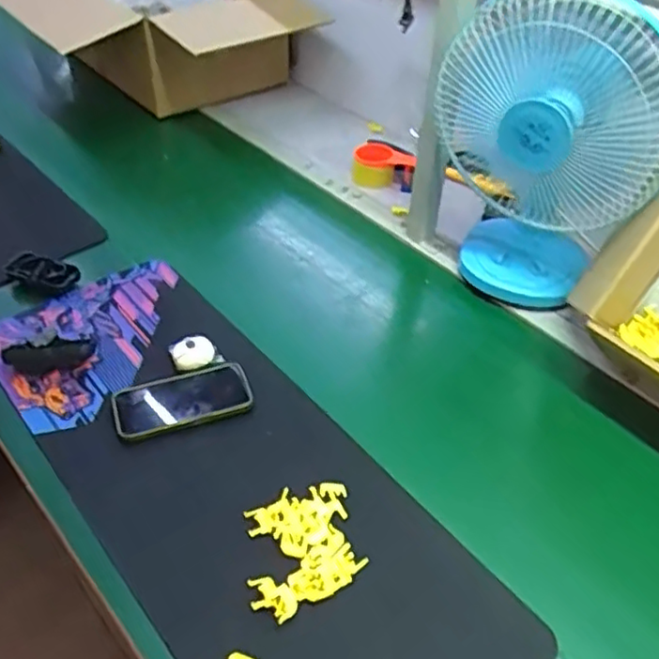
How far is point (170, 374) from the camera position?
875 millimetres

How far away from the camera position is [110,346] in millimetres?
883

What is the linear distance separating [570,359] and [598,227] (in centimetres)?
21.5

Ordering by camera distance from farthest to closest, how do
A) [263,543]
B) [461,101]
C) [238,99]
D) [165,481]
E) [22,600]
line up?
[238,99]
[22,600]
[461,101]
[165,481]
[263,543]

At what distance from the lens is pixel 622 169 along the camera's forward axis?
86.9 cm

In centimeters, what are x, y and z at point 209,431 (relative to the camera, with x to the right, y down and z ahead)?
(-14.6, 12.5, 80.4)

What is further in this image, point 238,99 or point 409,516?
point 238,99

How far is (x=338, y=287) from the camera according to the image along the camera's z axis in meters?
1.104

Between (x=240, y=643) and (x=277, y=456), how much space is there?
0.210 meters

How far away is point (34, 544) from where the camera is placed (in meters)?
1.313

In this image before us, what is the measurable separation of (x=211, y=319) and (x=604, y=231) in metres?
0.579

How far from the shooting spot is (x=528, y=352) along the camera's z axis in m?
1.099

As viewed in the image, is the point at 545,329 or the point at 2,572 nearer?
the point at 545,329

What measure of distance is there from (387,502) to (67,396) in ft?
1.383

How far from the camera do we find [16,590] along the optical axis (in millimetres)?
1319

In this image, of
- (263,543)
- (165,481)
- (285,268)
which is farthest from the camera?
(285,268)

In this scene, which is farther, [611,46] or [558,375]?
[558,375]

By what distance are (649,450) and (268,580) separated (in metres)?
0.535

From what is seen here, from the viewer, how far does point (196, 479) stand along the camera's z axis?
78.2 centimetres

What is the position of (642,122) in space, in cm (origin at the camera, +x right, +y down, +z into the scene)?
(38.5, -25.5, 79.8)

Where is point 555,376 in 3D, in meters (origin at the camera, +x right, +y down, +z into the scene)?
(0.367, 0.077, 1.057)

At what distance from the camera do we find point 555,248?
1014 millimetres

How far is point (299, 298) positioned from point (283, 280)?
4.5cm
